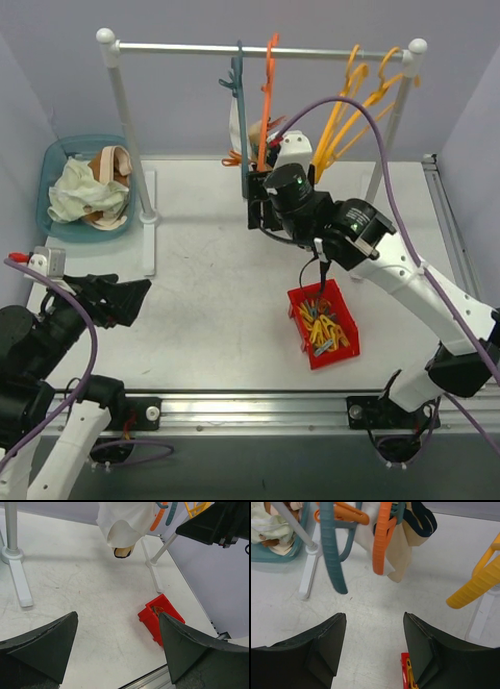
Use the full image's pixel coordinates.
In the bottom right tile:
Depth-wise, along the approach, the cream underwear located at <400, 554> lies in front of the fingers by 15 centimetres.
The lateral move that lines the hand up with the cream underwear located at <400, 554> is 5 centimetres to the right.
